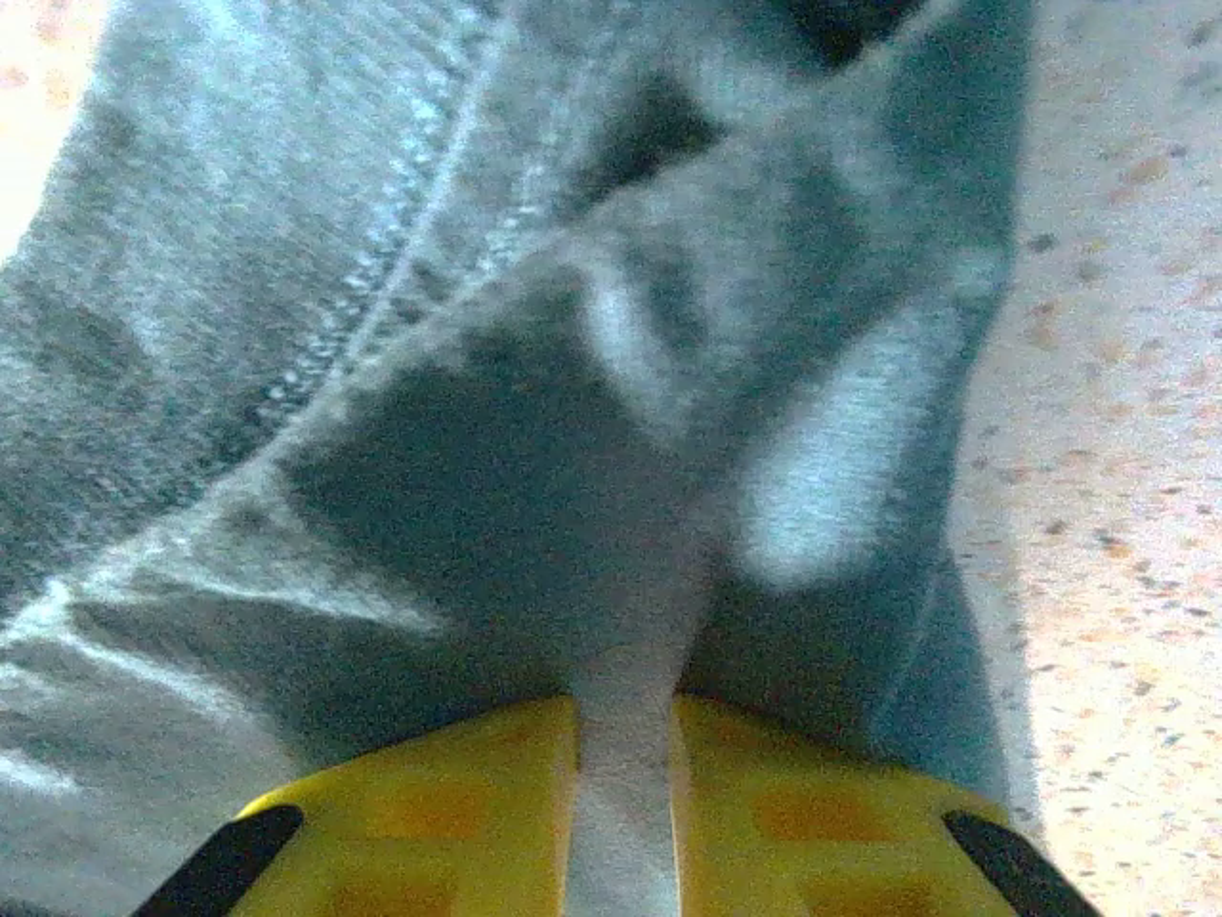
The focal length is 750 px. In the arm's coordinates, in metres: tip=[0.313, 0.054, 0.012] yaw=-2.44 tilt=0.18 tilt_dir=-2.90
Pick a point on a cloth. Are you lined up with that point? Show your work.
Cloth: pixel (478, 354)
Where the gripper would land: (616, 704)
Error right in the image ≈ -0.013 m
Error up in the image ≈ 0.049 m
Image right, in the arm's axes = (cos(yaw), sin(yaw)) = (cos(-2.44), sin(-2.44)) = (-0.764, -0.645)
Image up, in the arm's axes = (-sin(yaw), cos(yaw)) = (0.645, -0.764)
Move = error right × image right + error up × image up = -0.013 × (-0.764, -0.645) + 0.049 × (0.645, -0.764) = (0.042, -0.029) m
Goal = tip + move = (0.313, 0.054) + (0.042, -0.029) = (0.355, 0.025) m
Length of the move = √(0.042² + (-0.029)²) = 0.051 m
Lined up (within 0.02 m)? 0.051 ≥ 0.02, so no
